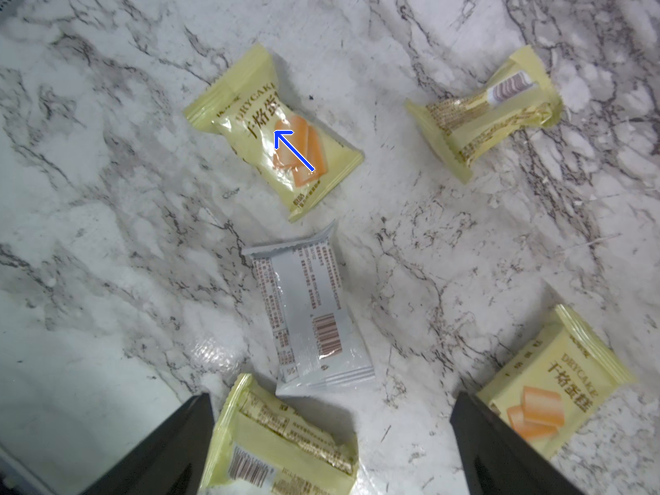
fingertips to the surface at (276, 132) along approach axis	8.5 cm
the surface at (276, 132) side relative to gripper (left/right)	Left
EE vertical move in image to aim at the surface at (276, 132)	Up
